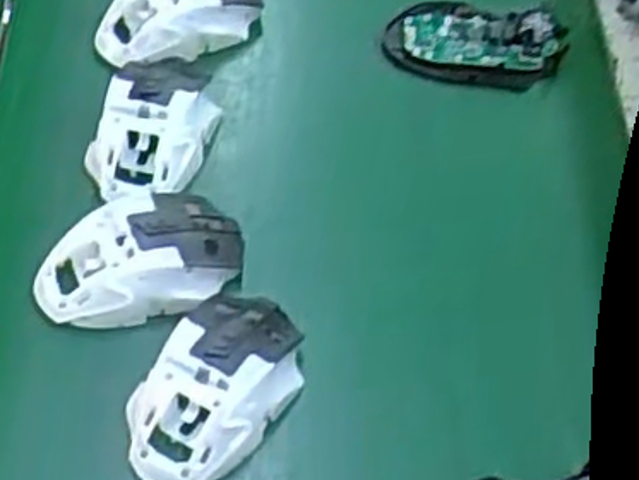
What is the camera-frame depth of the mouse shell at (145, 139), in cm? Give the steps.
Opposite edges: (162, 63), (162, 194)
Real size across the view ≈ 7.8 cm
Size in the image = 194 - 63 = 131 px
Focal length ≈ 1080 px
Distance = focal length × real size / size in the image = 1080 × 7.8 / 131 = 64.3 cm
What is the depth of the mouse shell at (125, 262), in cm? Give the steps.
Opposite edges: (32, 289), (241, 230)
Real size across the view ≈ 11.9 cm
Size in the image = √((241 - 32)² + (289 - 230)²) = 217 px
Distance = focal length × real size / size in the image = 1080 × 11.9 / 217 = 59.2 cm
